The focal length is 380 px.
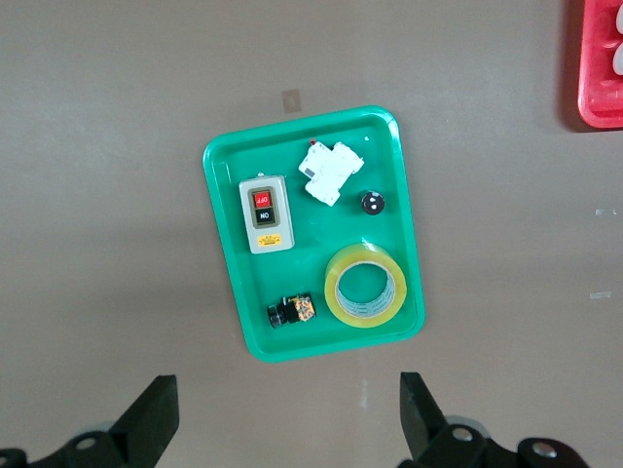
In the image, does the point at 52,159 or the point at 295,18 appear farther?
the point at 52,159

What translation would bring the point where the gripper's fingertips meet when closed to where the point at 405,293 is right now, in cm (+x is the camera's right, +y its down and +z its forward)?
(13.4, 1.3, 34.9)

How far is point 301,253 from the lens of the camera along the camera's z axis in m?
0.552

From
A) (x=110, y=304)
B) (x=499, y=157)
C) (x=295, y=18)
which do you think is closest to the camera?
(x=295, y=18)

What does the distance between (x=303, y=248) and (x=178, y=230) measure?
0.598ft

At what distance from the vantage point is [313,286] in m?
0.563

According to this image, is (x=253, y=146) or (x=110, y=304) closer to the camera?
(x=253, y=146)

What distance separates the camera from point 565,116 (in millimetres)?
511

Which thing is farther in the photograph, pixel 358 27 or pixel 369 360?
pixel 369 360

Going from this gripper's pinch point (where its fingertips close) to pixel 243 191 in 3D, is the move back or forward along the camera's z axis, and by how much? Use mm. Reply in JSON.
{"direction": "forward", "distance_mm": 320}

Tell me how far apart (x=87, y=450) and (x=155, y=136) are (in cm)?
49.1

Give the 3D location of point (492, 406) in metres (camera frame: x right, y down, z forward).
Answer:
(0.285, 0.269, 0.600)

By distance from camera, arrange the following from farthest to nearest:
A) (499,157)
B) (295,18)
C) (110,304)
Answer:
(110,304) > (499,157) > (295,18)

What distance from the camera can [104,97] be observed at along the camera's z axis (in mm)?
510

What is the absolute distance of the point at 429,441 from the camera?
111 mm

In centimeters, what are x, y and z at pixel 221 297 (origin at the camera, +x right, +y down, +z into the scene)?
(-14.0, 8.9, 56.6)

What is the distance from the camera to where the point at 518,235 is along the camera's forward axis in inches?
21.43

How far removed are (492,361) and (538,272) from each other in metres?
0.154

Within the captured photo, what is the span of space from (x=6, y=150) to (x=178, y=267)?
28.7 cm

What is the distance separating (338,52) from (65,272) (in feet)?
1.657

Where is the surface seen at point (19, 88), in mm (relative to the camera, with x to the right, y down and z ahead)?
(-400, -203, 508)

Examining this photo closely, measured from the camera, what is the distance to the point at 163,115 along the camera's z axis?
514 millimetres

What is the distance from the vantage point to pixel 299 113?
1.681 feet

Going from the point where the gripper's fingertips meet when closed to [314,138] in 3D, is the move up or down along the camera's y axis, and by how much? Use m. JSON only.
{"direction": "up", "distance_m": 0.198}

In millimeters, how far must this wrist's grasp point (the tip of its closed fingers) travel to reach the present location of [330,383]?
462

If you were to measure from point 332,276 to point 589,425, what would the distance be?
0.499 meters

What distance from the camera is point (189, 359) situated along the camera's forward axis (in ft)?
1.926
